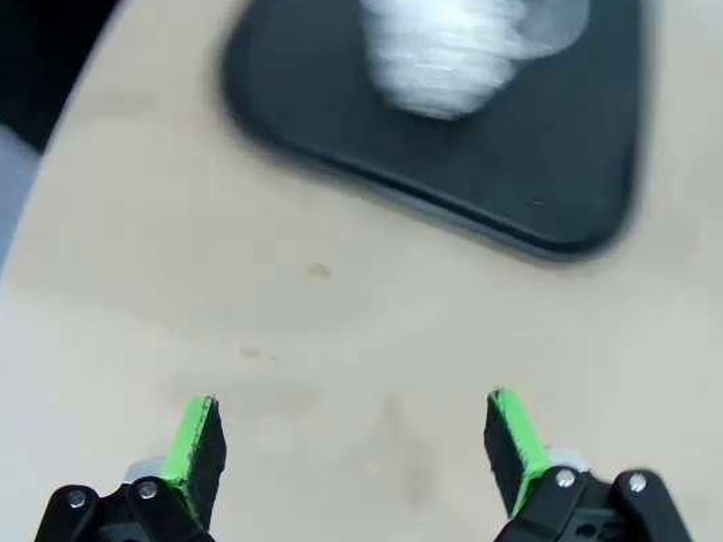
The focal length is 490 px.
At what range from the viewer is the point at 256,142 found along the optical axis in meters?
0.27

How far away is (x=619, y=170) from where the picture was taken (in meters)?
0.28

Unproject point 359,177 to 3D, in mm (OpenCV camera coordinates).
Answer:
(-1, -52, 267)

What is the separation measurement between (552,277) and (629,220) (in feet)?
0.21

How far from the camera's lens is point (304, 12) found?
0.27m

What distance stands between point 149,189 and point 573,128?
0.26 m

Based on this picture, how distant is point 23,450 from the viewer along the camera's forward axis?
0.24m

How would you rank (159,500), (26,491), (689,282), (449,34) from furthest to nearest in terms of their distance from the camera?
(689,282) > (26,491) > (449,34) > (159,500)

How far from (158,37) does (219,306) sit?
17.4 centimetres

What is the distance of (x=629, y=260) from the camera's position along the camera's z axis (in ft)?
0.91

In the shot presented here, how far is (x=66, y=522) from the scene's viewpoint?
80mm

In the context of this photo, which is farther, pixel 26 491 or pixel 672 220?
pixel 672 220

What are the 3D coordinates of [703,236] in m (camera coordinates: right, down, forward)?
(0.240, -0.025, 0.285)

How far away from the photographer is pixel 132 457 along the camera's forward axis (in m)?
0.25

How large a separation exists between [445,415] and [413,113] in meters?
0.17

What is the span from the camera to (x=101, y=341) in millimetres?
252

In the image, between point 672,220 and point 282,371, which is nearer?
point 282,371

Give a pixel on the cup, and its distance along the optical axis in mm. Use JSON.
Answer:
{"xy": [460, 7], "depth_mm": 200}
